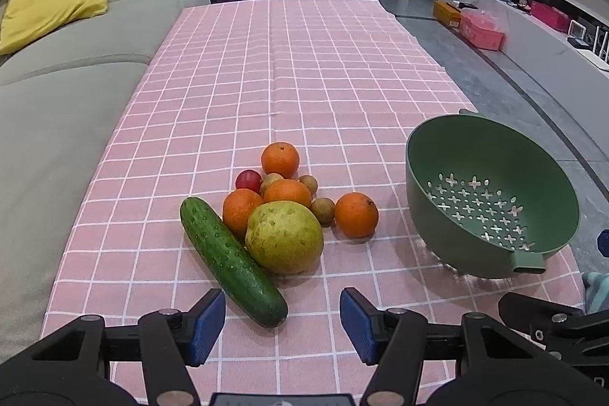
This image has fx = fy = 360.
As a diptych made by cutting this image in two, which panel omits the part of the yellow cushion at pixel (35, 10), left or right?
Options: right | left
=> right
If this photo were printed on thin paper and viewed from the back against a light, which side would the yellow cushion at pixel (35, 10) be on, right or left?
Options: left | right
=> right
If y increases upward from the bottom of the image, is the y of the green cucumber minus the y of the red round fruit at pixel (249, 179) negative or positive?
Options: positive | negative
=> negative
